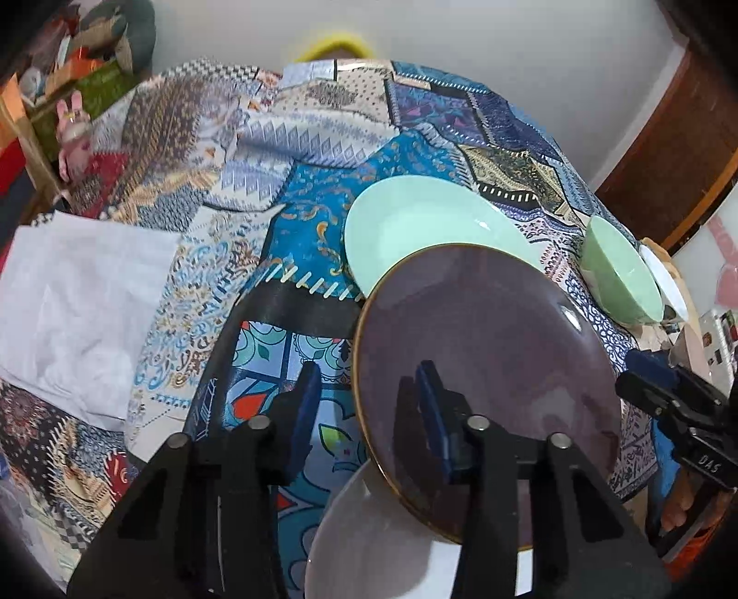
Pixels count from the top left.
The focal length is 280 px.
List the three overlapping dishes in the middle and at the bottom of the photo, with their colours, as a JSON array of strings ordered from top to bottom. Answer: ["pale green plate", "dark purple-brown plate", "white plate"]
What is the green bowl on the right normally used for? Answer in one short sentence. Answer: It is used to hold or serve food.
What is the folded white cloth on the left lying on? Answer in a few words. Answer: a patterned patchwork cloth
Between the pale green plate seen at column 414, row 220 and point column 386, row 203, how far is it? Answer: 0.029 meters
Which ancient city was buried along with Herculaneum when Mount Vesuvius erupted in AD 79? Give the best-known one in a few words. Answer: Pompeii
